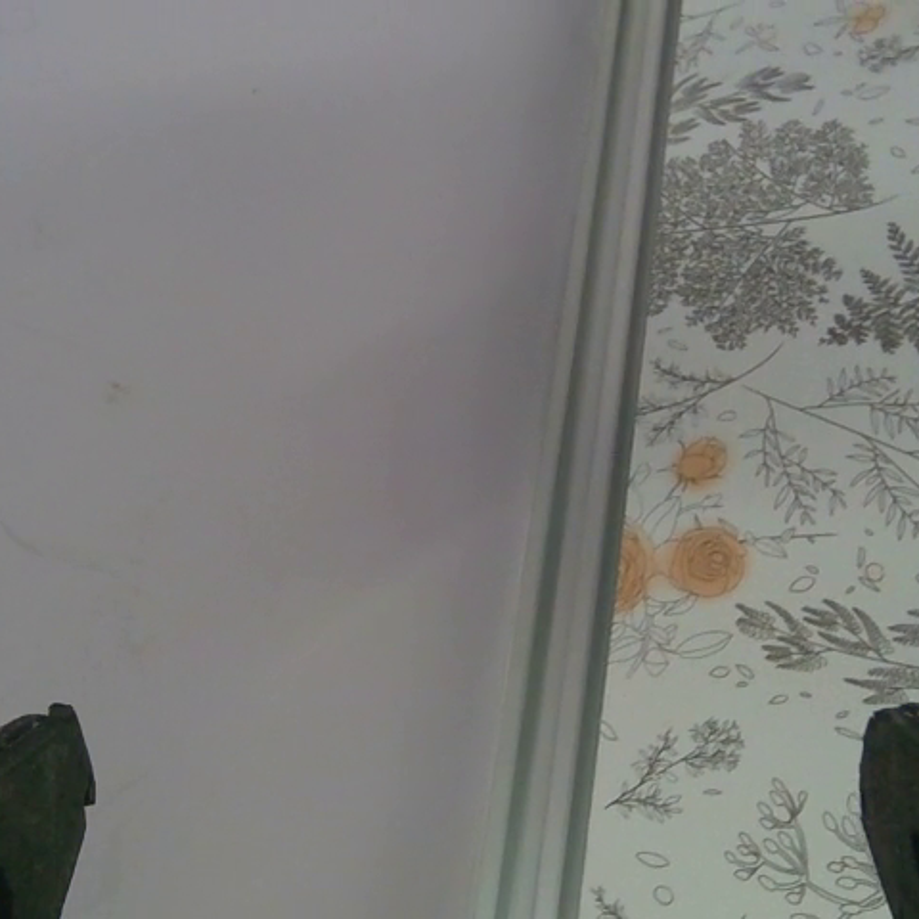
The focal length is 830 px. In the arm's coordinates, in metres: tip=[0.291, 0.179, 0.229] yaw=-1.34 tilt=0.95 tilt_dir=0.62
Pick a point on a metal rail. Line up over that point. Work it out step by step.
Metal rail: pixel (584, 481)
Going straight down, the gripper lands at: (790, 794)
Offset right in the picture ≈ -0.070 m
Offset up in the picture ≈ 0.132 m
Picture right, in the arm's axes = (cos(yaw), sin(yaw)) = (cos(-1.34), sin(-1.34)) = (0.229, -0.973)
Picture up, in the arm's axes = (-sin(yaw), cos(yaw)) = (0.973, 0.229)
Move = offset right × picture right + offset up × picture up = -0.070 × (0.229, -0.973) + 0.132 × (0.973, 0.229) = (0.112, 0.098) m
Target = tip + move = (0.291, 0.179) + (0.112, 0.098) = (0.403, 0.277) m
Length of the move = √(0.112² + 0.098²) = 0.149 m
Lined up before moving (within 0.02 m)? 0.149 ≥ 0.02, so no
